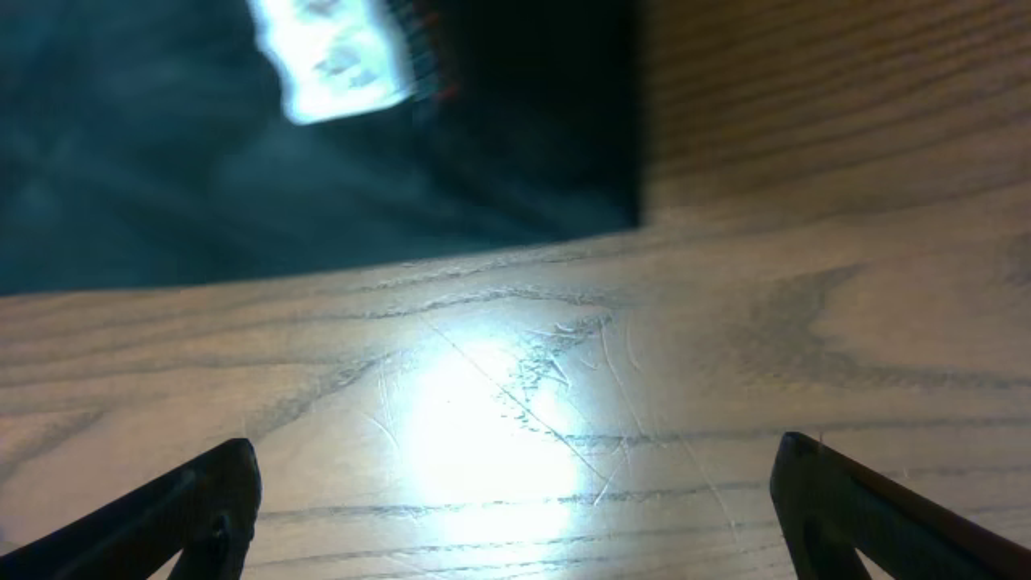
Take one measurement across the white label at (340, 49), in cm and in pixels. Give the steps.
Physical size ≈ 4.2 cm
Endpoints: (273, 63), (401, 38)
Apparent size = sqrt((401 - 273)^2 + (63 - 38)^2) = 130 px
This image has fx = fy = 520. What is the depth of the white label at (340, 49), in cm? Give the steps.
Depth = focal length * physical size / apparent size = 520 * 4.2 / 130 = 16.8 cm
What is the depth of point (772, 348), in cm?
17.3
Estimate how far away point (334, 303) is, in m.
0.182
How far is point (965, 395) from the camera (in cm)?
17.1
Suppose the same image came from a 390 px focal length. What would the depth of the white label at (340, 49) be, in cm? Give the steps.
Depth = focal length * physical size / apparent size = 390 * 4.2 / 130 = 12.6 cm
